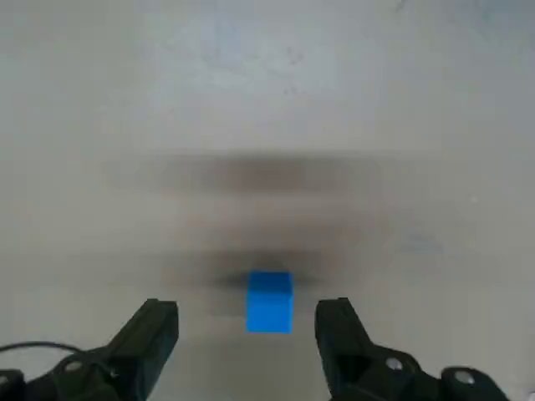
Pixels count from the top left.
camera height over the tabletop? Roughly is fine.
About 0.25 m.
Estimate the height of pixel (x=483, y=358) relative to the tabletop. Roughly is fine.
About 0.00 m.
